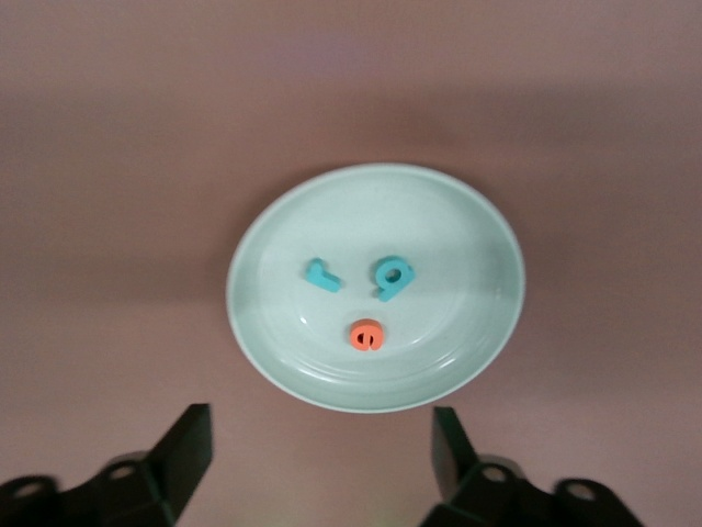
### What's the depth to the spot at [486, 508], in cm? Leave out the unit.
9.5

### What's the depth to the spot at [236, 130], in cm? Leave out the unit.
25.0

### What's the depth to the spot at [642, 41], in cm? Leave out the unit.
23.5

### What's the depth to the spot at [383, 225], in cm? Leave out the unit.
28.0

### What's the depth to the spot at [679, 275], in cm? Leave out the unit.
31.2

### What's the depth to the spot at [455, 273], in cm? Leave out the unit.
30.0

